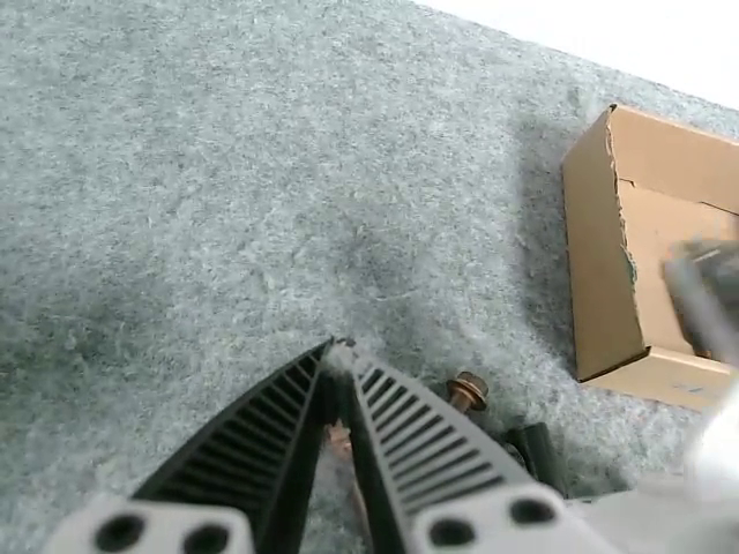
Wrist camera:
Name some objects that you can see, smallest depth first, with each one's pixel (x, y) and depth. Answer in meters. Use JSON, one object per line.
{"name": "copper bolt", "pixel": [467, 391], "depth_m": 0.230}
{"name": "cardboard box", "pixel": [637, 185], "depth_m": 0.336}

